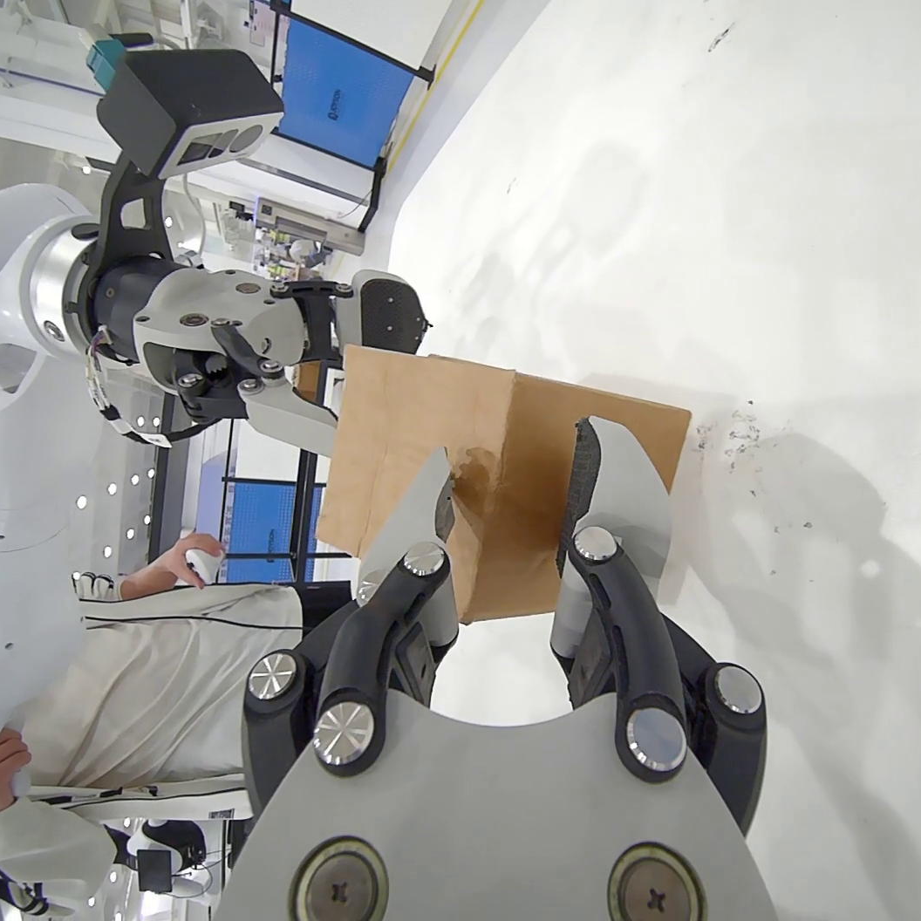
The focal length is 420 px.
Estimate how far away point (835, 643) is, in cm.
11.1
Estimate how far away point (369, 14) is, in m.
2.057
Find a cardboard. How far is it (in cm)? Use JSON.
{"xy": [394, 436], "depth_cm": 15.4}
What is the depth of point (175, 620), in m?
0.718
